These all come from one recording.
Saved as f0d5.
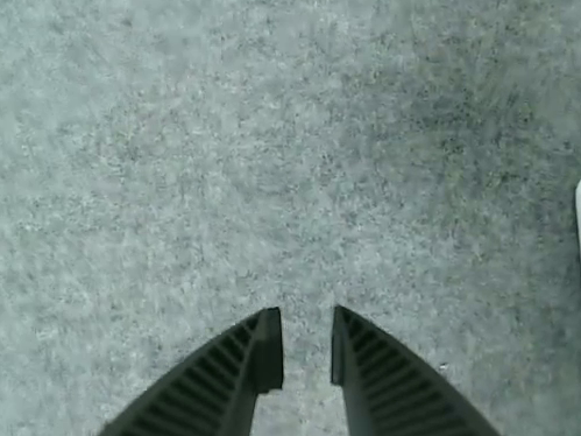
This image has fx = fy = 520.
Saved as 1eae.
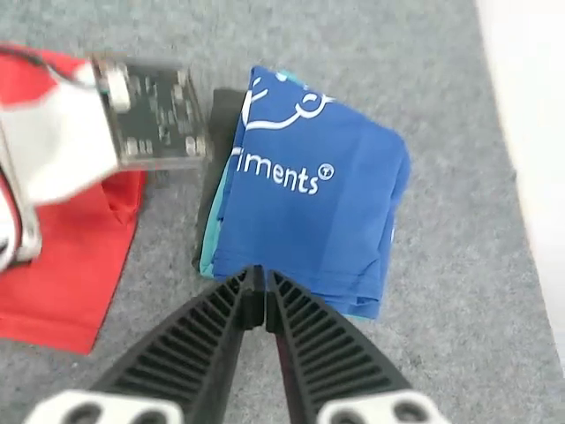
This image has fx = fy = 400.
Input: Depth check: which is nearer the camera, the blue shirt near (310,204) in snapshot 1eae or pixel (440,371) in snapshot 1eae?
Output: The blue shirt near (310,204) in snapshot 1eae.
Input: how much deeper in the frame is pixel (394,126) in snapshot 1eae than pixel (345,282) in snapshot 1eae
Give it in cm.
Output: 13.4cm.
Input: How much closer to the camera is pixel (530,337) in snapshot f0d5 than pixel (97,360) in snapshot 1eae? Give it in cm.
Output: 4.2cm.
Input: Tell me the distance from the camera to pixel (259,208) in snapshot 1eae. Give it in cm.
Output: 28.7cm.
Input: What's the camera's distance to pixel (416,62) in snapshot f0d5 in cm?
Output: 24.1cm.
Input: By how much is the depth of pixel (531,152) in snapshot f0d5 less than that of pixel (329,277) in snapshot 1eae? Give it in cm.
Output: 6.8cm.
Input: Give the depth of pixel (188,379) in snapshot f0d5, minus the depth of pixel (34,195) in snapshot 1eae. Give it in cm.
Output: -4.6cm.
